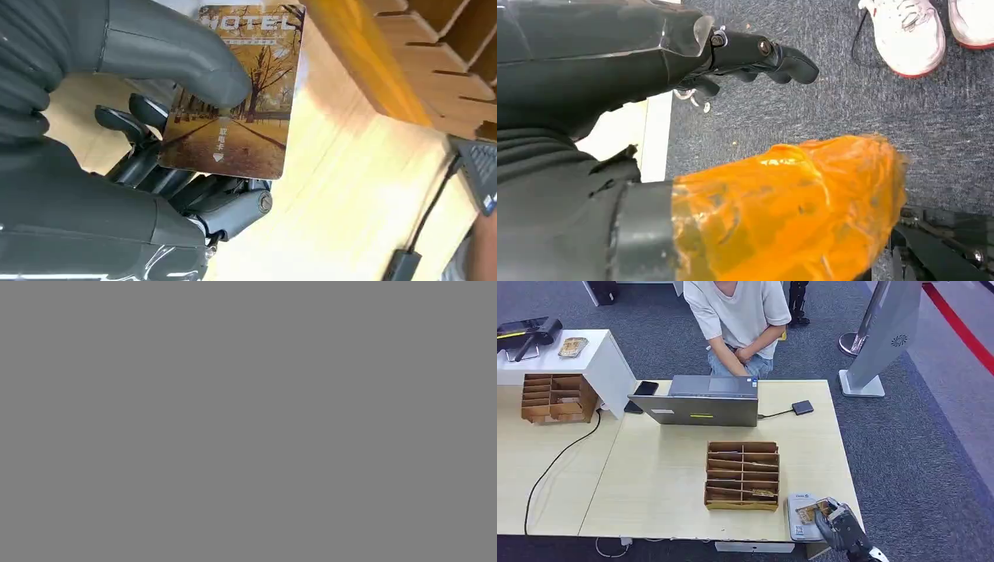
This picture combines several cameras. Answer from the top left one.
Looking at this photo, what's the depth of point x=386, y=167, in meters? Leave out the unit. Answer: 0.339
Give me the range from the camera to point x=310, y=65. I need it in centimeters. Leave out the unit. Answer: 25.1
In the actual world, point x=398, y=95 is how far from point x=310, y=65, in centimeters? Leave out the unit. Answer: 8.0
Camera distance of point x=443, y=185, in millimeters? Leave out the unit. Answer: 408
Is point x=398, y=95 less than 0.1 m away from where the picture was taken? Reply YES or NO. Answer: NO
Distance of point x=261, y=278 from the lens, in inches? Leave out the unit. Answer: 10.8
